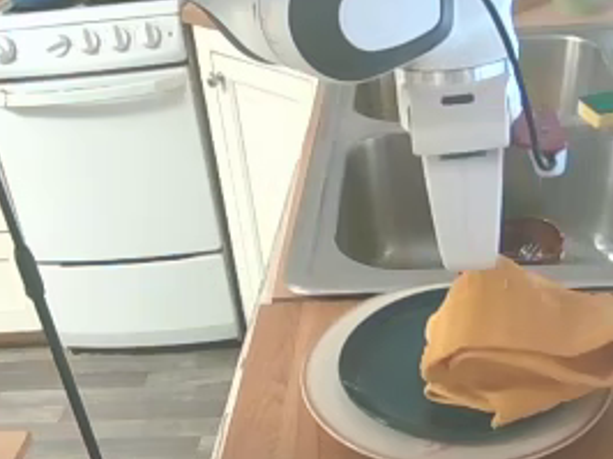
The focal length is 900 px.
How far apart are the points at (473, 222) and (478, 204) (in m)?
0.01
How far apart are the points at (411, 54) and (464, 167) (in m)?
0.08
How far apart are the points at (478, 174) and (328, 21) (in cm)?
13.7
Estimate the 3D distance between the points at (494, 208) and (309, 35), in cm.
16.1
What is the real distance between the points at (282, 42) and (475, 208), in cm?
16.3
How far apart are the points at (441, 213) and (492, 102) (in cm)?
8.0
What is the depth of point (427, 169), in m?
0.59
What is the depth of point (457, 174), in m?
0.59
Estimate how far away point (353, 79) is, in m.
0.57
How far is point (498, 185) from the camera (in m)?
0.58
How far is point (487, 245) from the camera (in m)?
0.59
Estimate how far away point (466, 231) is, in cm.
59.3
